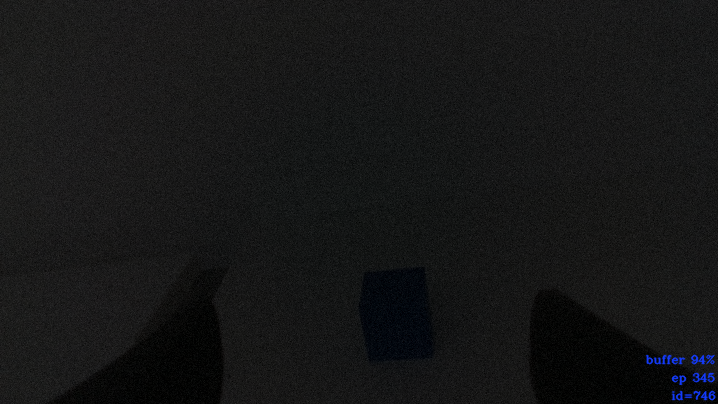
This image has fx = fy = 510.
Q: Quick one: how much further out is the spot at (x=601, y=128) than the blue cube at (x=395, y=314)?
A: ~8.6 inches
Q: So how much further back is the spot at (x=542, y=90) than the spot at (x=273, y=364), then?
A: ~6.3 inches
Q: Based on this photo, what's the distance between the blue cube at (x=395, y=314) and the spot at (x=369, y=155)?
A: ~11.2 inches
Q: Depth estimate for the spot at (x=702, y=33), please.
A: ~21.3 inches
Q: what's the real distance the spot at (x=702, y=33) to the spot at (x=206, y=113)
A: ~21.9 inches
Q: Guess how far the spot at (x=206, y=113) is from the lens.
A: ~23.8 inches
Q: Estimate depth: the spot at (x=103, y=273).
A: ~24.2 inches
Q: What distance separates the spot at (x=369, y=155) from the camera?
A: ~24.4 inches
